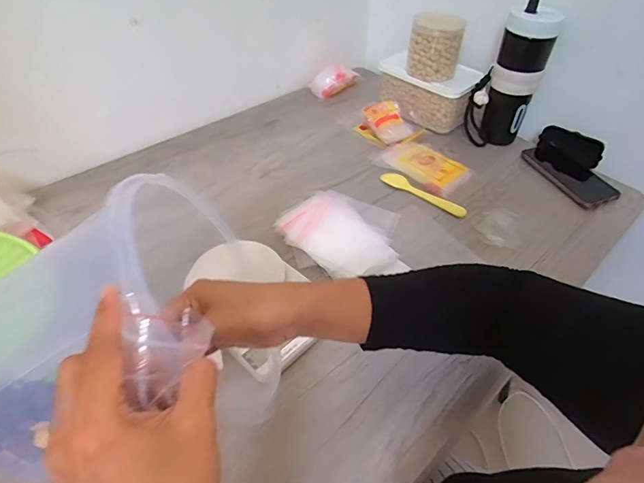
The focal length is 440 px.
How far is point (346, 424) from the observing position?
449 mm

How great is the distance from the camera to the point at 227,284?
0.372 m

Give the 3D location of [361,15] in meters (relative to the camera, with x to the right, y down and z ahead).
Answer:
(0.100, -0.581, 1.111)

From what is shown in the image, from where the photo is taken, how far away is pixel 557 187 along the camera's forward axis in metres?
0.767

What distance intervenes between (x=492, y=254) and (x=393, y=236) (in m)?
0.144

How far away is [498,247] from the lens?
62.7 centimetres

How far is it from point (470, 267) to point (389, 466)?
21.0 centimetres

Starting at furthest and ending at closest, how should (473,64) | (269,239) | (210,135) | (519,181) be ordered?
(473,64) > (210,135) > (519,181) > (269,239)

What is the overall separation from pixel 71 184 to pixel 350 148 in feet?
1.545

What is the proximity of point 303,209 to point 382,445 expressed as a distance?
339mm

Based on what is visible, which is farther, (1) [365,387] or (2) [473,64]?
(2) [473,64]

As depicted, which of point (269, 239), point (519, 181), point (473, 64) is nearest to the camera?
point (269, 239)

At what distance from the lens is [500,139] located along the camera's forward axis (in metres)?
0.855

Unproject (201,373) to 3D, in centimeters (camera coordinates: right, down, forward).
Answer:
(-6.9, 7.5, 25.4)

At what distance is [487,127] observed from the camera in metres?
0.844

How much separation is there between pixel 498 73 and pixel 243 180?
48.9cm

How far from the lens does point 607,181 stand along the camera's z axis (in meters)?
0.762

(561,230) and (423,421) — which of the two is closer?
(423,421)

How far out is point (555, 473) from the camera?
27.9cm

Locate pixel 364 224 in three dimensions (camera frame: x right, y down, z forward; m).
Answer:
(0.063, -0.026, 0.641)

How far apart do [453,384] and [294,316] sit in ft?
0.744

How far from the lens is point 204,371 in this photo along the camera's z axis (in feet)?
0.837

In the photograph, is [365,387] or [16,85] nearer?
[365,387]
